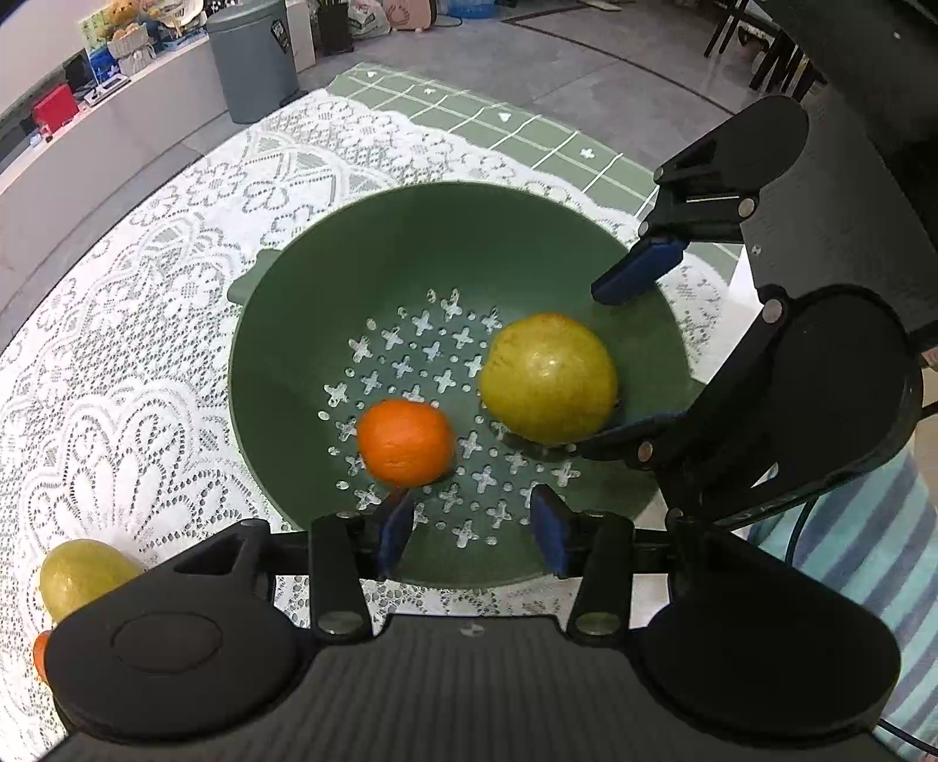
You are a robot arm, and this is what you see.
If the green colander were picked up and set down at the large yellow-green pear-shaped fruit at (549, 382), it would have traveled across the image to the right.
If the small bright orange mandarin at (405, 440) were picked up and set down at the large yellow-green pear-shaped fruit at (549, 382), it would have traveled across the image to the right.
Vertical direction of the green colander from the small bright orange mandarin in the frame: up
